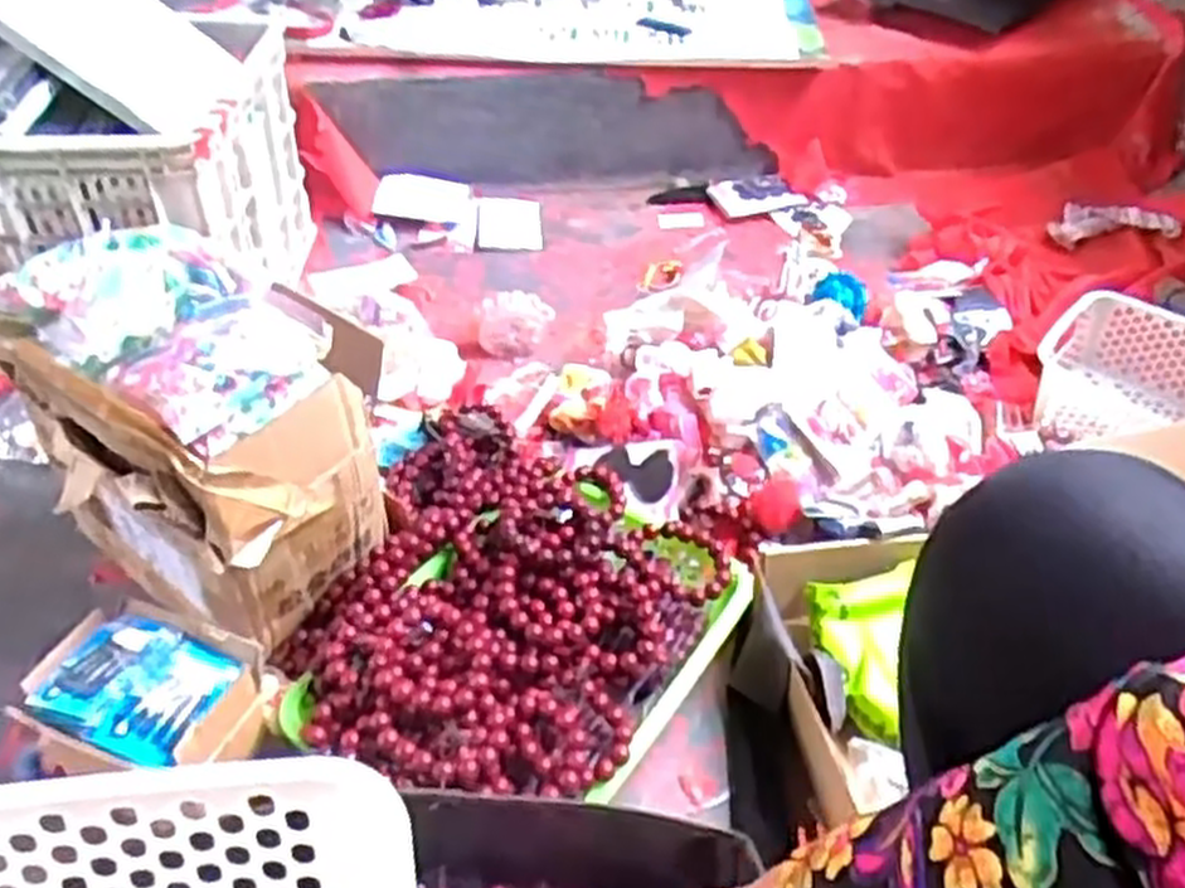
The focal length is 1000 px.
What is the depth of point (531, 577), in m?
0.785
